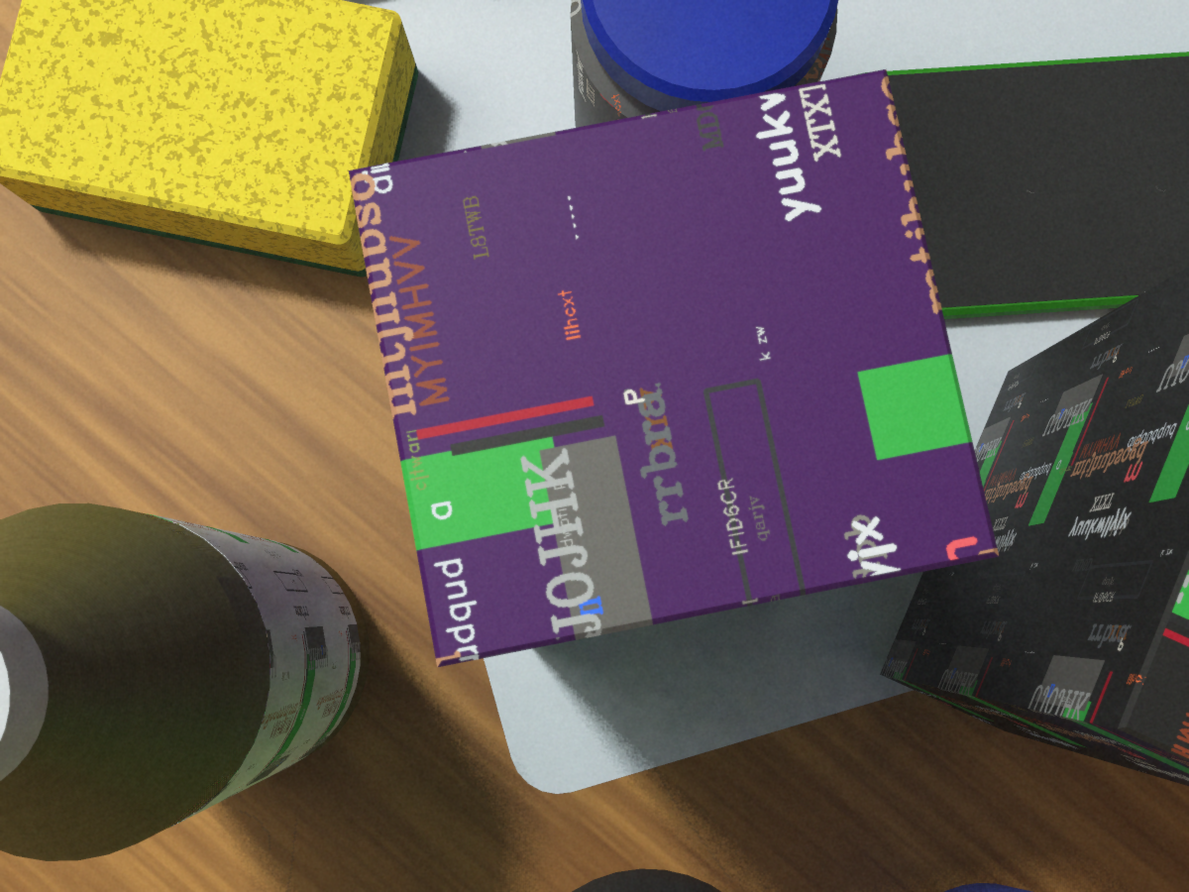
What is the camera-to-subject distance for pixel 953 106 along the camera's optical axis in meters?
0.39

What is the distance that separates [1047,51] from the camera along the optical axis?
15.56 inches

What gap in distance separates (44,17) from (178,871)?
234 millimetres

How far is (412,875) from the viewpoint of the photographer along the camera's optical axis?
36.7 cm

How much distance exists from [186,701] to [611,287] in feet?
0.35

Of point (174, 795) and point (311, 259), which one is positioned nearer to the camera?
point (174, 795)

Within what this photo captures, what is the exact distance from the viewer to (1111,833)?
368 mm

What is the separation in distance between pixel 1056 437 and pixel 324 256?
19.8cm

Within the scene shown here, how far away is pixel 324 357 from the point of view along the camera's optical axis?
385 millimetres

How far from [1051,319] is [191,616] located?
0.859ft

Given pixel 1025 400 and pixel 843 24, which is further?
pixel 843 24

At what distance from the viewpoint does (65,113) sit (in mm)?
354

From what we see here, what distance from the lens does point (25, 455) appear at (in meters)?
0.38

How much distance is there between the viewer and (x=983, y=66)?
1.269ft

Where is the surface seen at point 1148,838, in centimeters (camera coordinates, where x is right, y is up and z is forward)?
(15.3, -10.8, 36.8)

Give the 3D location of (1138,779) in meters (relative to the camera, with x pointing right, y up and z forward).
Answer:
(0.151, -0.092, 0.370)
